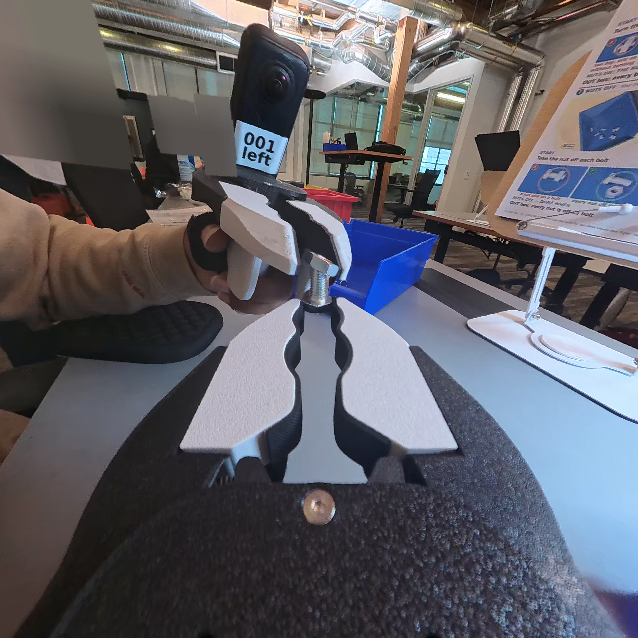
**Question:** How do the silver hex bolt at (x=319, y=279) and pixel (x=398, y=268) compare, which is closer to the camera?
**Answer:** The silver hex bolt at (x=319, y=279)

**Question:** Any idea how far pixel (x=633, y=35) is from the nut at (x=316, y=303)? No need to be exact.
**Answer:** About 51 cm

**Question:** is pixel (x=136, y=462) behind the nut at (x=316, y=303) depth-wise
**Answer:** No

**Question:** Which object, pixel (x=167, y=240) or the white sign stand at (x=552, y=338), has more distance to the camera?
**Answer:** The white sign stand at (x=552, y=338)

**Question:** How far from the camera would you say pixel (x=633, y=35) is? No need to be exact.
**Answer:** About 30 cm

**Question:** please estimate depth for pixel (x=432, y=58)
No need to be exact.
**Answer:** About 387 cm

